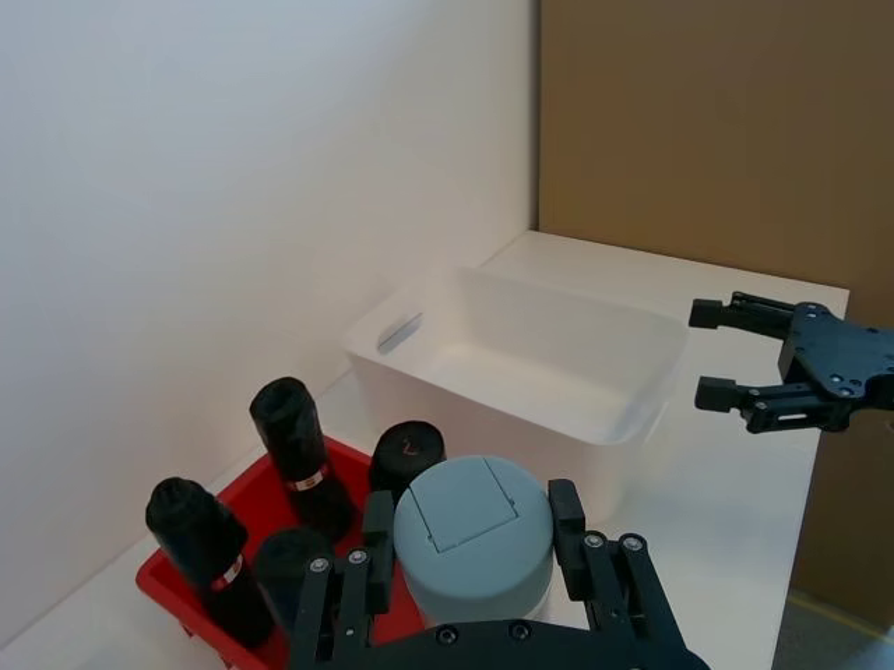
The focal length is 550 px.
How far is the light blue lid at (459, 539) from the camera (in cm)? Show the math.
True span ~ 4.7 cm
Opposite edges: (396, 542), (550, 535)
Apparent span = sqrt((550 - 396)**2 + (542 - 535)**2) = 154 px
Depth = focal length * true span / apparent span = 550 * 4.7 / 154 = 16.8 cm
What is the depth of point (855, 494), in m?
0.884
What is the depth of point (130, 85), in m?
0.405
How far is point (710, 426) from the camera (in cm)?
56.8
